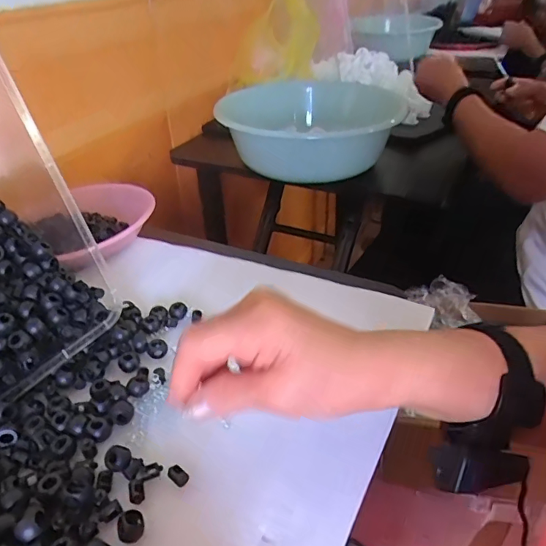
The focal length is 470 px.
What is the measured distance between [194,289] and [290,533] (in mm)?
319

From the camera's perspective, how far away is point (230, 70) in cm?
92.1

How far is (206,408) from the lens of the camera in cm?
27.0

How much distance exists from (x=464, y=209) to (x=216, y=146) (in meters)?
0.479

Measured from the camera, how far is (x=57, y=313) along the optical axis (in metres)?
0.400

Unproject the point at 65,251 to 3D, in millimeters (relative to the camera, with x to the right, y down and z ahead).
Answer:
(-219, -23, 496)

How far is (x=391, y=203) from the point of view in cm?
82.0

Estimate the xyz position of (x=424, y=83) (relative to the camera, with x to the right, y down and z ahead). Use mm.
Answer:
(269, -337, 833)

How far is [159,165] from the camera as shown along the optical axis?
2.858 ft

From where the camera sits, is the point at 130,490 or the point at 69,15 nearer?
the point at 130,490

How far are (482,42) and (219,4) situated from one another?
1.473 m

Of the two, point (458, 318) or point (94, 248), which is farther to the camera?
point (458, 318)

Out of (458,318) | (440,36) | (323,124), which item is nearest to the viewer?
(458,318)

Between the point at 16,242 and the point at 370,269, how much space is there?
76.8 centimetres

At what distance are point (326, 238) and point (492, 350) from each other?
57.6cm

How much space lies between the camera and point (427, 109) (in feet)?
3.286

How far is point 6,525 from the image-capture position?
28.3cm

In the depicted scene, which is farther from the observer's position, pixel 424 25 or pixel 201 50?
pixel 424 25

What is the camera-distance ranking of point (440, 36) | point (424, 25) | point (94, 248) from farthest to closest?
1. point (440, 36)
2. point (424, 25)
3. point (94, 248)

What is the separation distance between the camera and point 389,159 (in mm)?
829

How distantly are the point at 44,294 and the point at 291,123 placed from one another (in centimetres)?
57.3

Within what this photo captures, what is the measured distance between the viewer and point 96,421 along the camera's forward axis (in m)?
0.349

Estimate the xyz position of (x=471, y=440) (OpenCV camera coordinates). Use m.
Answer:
(0.133, 0.112, 0.314)
